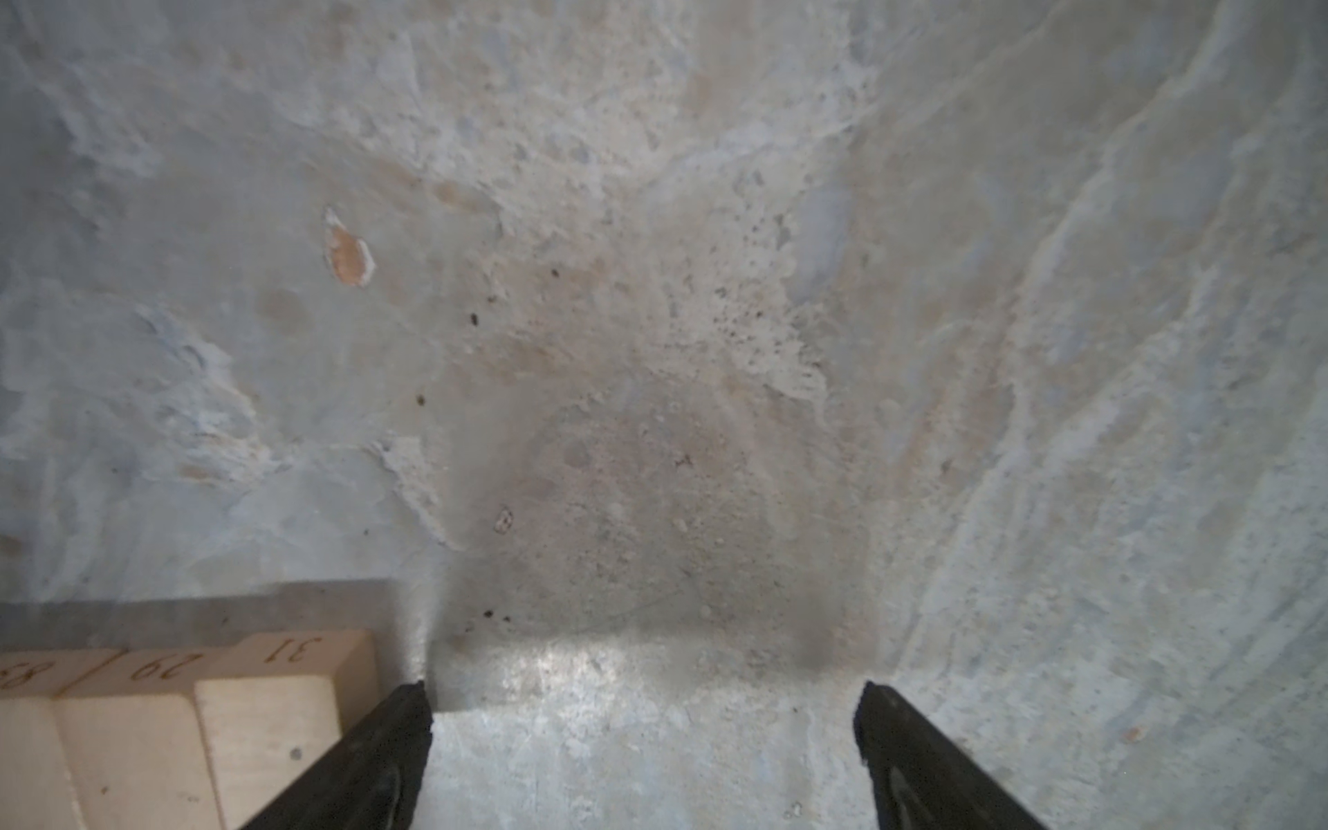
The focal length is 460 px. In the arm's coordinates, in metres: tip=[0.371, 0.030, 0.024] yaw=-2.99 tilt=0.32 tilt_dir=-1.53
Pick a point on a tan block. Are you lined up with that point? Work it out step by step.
Tan block: pixel (288, 689)
Where the gripper would land: (634, 682)
Gap right in the image ≈ -0.064 m
Gap up in the image ≈ 0.011 m
Image right, in the arm's axes = (cos(yaw), sin(yaw)) = (cos(-2.99), sin(-2.99)) = (-0.989, -0.151)
Image up, in the arm's axes = (-sin(yaw), cos(yaw)) = (0.151, -0.989)
Move = gap right · image right + gap up · image up = -0.064 · (-0.989, -0.151) + 0.011 · (0.151, -0.989) = (0.065, -0.001) m
New position = tip + move = (0.371, 0.030) + (0.065, -0.001) = (0.436, 0.029) m
Length of the move = √(0.065² + (-0.001)²) = 0.065 m
Lined up (within 0.02 m)? 0.065 ≥ 0.02, so no
